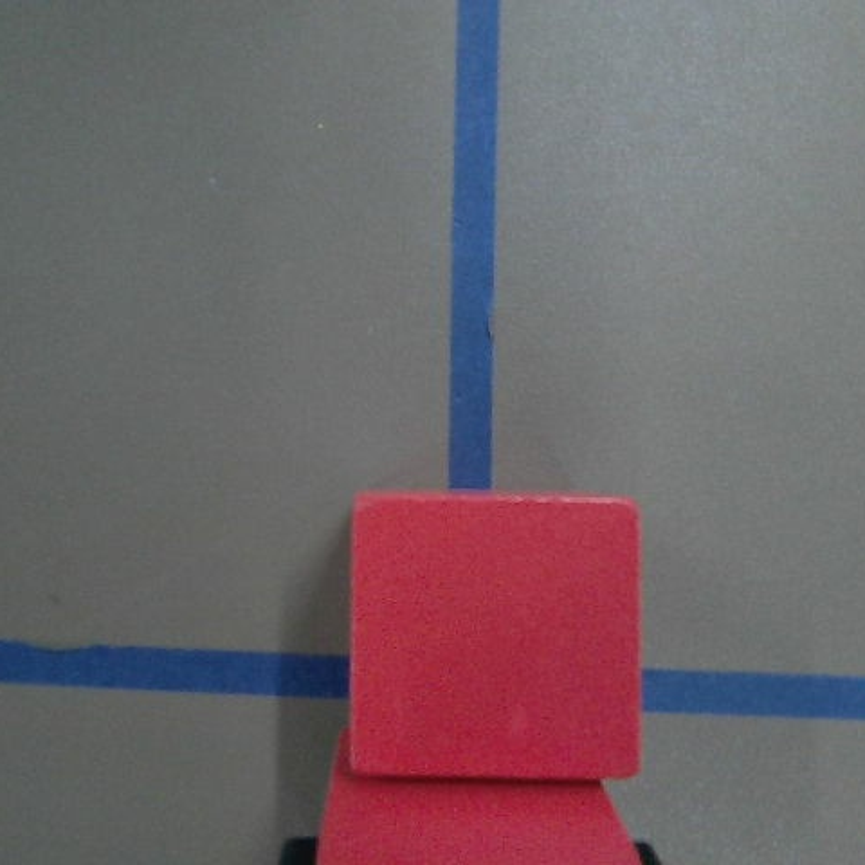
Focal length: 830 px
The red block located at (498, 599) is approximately 5.1 cm in width.
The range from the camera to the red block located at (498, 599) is 14.7 cm.
